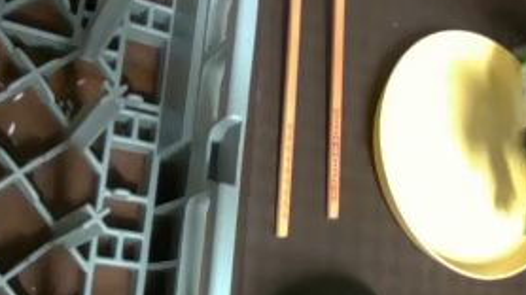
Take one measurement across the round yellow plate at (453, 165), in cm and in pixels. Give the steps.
Real span ≈ 18.3 cm
Opposite edges: (437, 32), (474, 277)
Apparent span = √((474 − 437)² + (277 − 32)²) = 248 px
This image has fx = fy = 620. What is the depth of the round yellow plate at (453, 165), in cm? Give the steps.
Distance = focal length × real span ÷ apparent span = 620 × 18.3 ÷ 248 = 45.8 cm
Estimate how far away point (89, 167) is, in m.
0.33
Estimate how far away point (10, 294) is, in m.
0.29
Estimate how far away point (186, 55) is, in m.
0.33
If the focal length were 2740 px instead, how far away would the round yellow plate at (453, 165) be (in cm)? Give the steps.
Distance = focal length × real span ÷ apparent span = 2740 × 18.3 ÷ 248 = 202.2 cm
